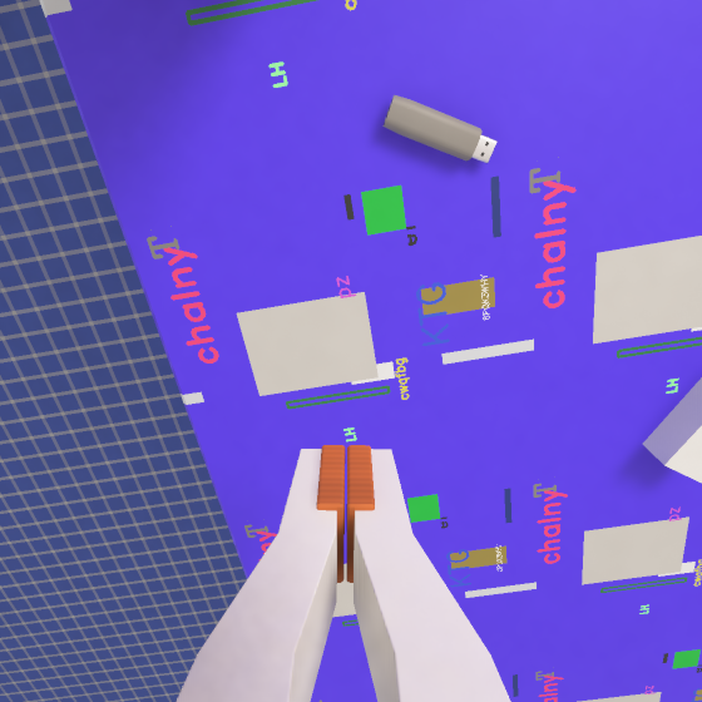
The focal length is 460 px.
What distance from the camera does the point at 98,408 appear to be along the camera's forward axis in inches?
49.57

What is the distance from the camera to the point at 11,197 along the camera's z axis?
104.1cm

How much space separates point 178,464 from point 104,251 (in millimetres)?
624

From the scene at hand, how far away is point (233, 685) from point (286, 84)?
170 millimetres

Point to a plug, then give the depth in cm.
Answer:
[438, 130], 16.1 cm

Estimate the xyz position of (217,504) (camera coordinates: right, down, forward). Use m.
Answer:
(-0.407, 0.468, 1.398)

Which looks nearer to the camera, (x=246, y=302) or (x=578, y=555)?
(x=246, y=302)

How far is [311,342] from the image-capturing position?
0.200 meters

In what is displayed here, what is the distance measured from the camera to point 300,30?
0.507 feet

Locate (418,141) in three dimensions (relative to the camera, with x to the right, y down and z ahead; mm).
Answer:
(24, -75, 164)

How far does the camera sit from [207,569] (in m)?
1.504

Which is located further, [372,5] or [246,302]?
[246,302]

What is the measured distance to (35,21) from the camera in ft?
2.992

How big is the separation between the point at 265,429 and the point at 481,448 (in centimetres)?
10.5

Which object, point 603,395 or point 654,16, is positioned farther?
point 603,395

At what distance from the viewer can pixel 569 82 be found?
162mm

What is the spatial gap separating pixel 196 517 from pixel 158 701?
3.123 feet

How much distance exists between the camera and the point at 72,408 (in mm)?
1258
